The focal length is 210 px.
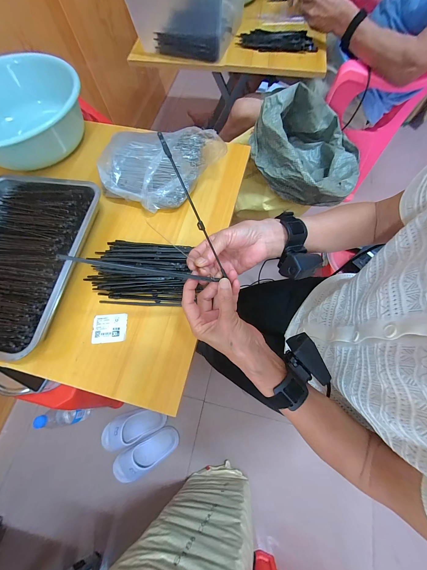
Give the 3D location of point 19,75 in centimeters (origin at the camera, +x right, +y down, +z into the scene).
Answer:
(-43.1, -46.4, 50.7)

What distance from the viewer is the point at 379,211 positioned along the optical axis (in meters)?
0.317

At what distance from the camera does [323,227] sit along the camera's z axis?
0.312m

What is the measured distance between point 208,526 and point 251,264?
1.976 feet

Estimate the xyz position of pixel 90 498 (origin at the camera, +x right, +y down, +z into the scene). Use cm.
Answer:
(-42.3, 74.1, 70.2)

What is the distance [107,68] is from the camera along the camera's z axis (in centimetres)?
102.7

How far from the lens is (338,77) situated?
63.0 cm

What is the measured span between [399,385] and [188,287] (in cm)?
24.4

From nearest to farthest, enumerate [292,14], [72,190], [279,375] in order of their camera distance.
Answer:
[279,375], [72,190], [292,14]

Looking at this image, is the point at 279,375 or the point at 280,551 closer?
the point at 279,375

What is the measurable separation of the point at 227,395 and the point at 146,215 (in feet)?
2.208

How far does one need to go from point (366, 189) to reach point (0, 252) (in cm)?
185.5

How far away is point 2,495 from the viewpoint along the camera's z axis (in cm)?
68.4

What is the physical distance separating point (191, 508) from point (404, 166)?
6.525 ft

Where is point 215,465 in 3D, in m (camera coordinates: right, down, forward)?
(0.007, 0.610, 0.679)

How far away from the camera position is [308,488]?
697 mm

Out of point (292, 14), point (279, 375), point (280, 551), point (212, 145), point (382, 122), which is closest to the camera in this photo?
point (279, 375)

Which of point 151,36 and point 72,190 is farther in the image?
point 151,36

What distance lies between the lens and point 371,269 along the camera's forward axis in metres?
0.296

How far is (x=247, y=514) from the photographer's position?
1.688 feet

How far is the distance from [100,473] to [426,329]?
41.14 inches

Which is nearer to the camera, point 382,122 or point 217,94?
point 382,122

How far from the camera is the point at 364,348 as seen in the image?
259 millimetres
